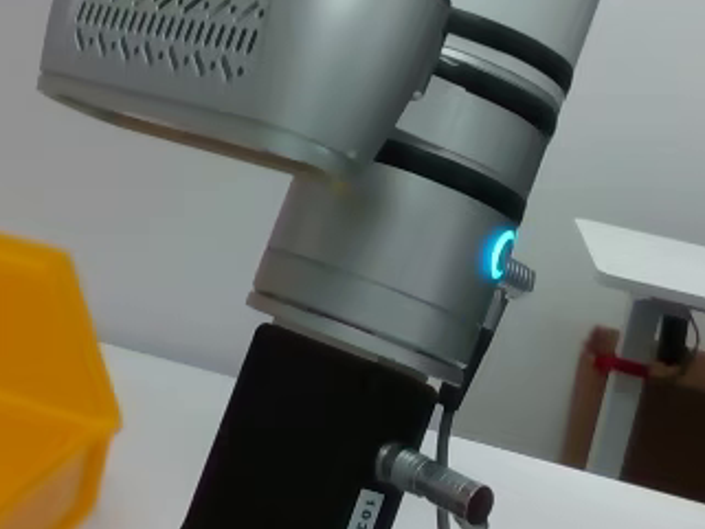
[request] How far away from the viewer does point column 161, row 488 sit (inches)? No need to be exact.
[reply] 25
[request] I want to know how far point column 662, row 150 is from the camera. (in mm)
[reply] 2537
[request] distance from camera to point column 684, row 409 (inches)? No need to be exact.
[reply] 94
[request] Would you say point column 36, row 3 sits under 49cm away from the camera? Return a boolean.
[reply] False
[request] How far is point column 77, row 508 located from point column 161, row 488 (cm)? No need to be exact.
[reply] 13
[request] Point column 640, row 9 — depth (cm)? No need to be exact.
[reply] 249
